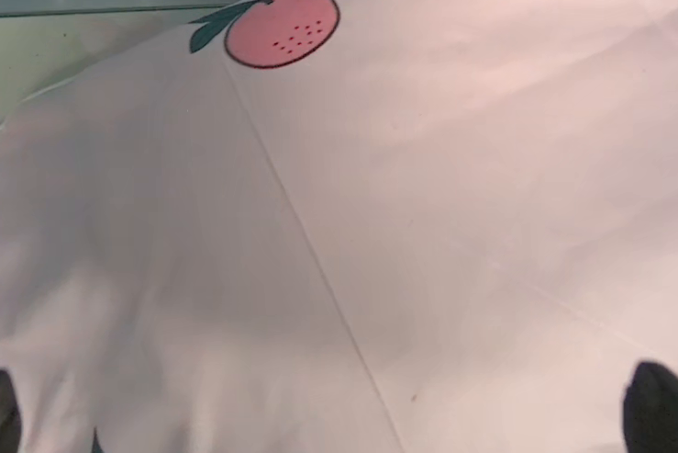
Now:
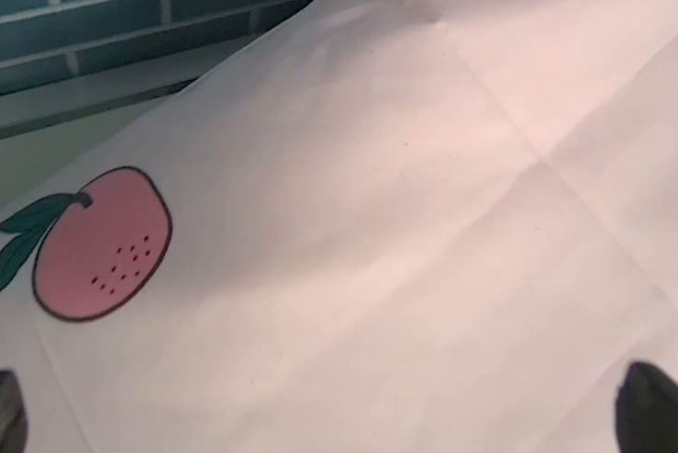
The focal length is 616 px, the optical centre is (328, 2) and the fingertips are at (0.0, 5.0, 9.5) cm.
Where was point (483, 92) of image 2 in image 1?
out of view
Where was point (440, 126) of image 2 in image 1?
out of view
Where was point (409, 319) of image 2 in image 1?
[528, 111]
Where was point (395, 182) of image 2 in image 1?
[525, 14]
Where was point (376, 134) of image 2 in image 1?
out of view
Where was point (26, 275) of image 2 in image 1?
[219, 40]
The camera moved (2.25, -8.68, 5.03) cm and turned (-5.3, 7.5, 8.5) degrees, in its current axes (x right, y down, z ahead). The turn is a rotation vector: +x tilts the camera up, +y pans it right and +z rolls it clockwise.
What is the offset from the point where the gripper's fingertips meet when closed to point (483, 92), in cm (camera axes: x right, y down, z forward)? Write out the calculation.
Match in image 1: out of view, so can't triangulate
Depth by eye ≈ 22.9 cm
Right of the camera ≈ 5.7 cm
Down from the camera ≈ 3.1 cm
From the fingertips = (right, down, depth) - fingertips = (5.7, 3.1, 22.9) - (0.0, 5.0, 9.5) = (5.7, -1.9, 13.4) cm
Between the fingers? no
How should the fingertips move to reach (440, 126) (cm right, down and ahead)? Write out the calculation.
Match in image 1: out of view, so can't triangulate
Depth by eye ≈ 22.4 cm
Right of the camera ≈ 4.1 cm
Down from the camera ≈ 4.2 cm
From the fingertips = (right, down, depth) - fingertips = (4.1, 4.2, 22.4) - (0.0, 5.0, 9.5) = (4.1, -0.8, 12.9) cm
Between the fingers? no
